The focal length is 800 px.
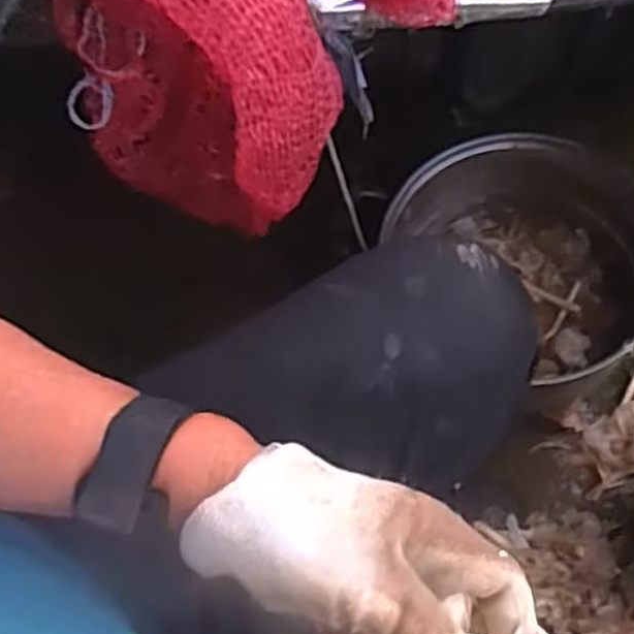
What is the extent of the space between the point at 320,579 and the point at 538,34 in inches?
20.68

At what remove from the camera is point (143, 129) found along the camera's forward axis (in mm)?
512

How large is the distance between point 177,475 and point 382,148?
762 mm

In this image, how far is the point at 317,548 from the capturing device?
29.8cm

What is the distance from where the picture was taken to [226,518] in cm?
30.9

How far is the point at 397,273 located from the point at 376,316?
0.026 meters

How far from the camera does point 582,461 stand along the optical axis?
80.7 cm

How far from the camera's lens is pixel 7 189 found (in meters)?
1.139

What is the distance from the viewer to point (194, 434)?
331 millimetres

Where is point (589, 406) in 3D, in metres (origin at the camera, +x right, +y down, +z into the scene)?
(0.294, 0.097, 0.822)

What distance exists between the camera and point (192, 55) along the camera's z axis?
0.451 meters

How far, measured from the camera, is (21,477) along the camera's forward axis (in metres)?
0.335

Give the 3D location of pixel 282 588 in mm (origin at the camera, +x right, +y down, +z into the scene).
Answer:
(-11, 102, 305)

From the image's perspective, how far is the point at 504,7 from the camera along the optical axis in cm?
48.5

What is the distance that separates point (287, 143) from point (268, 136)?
0.58 inches

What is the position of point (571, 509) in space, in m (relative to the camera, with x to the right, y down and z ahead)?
(0.264, 0.199, 0.787)
